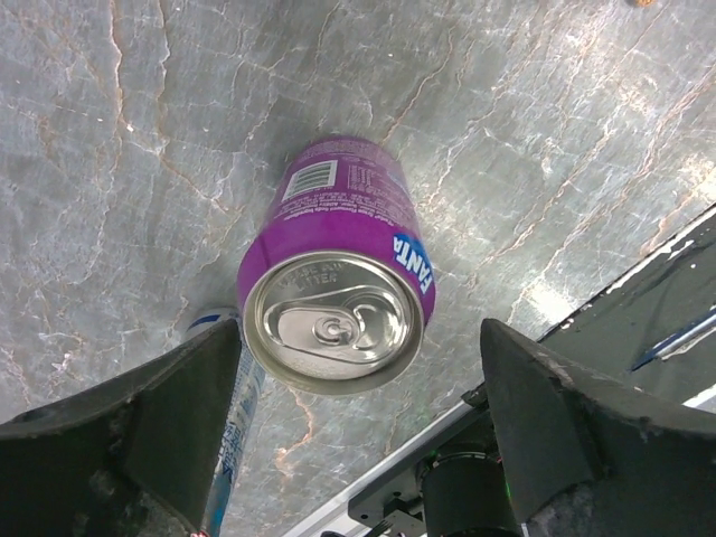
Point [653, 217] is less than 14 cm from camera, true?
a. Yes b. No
b
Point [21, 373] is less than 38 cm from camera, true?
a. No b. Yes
b
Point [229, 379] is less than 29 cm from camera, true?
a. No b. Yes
b
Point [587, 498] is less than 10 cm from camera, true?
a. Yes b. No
a
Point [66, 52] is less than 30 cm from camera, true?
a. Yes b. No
a
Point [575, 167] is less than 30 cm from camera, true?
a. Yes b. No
a
